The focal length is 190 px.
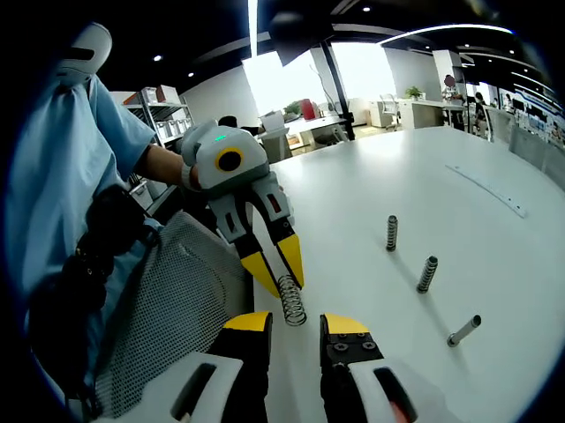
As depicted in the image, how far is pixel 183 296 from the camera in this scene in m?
0.209

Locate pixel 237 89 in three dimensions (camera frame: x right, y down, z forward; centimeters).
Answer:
(-127.0, -316.8, 339.7)

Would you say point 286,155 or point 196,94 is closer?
point 286,155

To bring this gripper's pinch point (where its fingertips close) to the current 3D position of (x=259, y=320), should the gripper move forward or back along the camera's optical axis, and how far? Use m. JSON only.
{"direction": "back", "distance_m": 0.033}

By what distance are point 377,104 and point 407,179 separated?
4.093m

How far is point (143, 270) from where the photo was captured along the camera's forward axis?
0.176 m

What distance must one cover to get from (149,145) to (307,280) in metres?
0.368

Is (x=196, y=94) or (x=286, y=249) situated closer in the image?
(x=286, y=249)

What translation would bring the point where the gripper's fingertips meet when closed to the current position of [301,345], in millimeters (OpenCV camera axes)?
(8, 80, 62)

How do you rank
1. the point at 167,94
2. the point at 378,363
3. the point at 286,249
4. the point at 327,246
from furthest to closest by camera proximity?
1. the point at 167,94
2. the point at 327,246
3. the point at 286,249
4. the point at 378,363

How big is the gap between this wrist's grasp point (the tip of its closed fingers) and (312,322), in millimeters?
104

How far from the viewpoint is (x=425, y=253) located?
226 mm

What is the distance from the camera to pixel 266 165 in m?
0.194

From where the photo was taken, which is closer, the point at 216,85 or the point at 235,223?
the point at 235,223

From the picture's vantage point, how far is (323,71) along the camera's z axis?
3.089m

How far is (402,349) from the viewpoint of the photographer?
5.60 inches

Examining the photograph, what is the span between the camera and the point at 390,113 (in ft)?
9.886

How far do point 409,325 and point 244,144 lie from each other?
26.2 cm

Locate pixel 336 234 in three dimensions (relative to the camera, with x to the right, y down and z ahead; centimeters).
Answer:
(8.0, 1.8, 32.1)

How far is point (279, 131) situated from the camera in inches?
83.97

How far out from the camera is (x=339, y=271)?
25.8 centimetres

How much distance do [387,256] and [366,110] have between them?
4.686 meters

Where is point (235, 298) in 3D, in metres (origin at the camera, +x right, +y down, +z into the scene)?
(-0.091, 0.120, 0.277)

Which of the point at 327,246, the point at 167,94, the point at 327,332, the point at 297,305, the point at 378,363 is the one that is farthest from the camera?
the point at 167,94

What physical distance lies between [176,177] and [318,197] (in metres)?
0.314

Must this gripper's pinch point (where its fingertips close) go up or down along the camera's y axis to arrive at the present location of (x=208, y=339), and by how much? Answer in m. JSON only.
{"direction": "down", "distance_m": 0.090}

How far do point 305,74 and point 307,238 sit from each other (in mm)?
4366
